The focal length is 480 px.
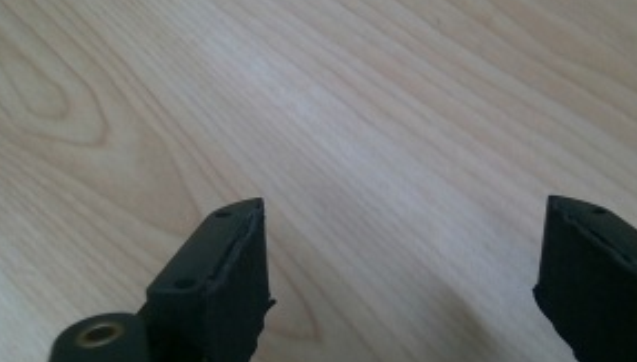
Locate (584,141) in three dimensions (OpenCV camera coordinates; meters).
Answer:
(0.083, -0.013, 0.143)

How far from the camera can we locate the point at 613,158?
14.1cm

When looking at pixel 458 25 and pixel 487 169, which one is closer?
pixel 487 169

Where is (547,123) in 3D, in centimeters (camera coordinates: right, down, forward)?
(7.2, -1.8, 14.5)

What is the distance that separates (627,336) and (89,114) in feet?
0.444

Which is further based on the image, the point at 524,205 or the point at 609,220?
the point at 524,205

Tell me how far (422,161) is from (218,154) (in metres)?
0.057

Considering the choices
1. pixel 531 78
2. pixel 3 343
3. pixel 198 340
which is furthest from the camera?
pixel 531 78

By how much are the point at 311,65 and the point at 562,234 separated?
0.299 ft

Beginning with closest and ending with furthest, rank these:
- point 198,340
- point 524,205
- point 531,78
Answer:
point 198,340
point 524,205
point 531,78

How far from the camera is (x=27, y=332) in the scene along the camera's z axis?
11.2 centimetres

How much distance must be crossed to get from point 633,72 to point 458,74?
0.064 meters

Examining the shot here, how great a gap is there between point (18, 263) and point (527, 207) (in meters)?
0.131

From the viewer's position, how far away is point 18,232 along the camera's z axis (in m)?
0.122

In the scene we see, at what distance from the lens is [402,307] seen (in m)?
0.118

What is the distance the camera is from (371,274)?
122 mm

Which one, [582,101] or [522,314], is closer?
[522,314]

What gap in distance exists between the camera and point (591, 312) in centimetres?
7.7

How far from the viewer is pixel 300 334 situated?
0.114m

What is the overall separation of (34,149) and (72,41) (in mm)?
36

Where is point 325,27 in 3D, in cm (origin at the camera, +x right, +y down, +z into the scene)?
(0.3, -4.9, 15.6)

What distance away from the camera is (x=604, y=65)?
6.19 inches

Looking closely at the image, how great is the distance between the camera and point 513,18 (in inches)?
6.45
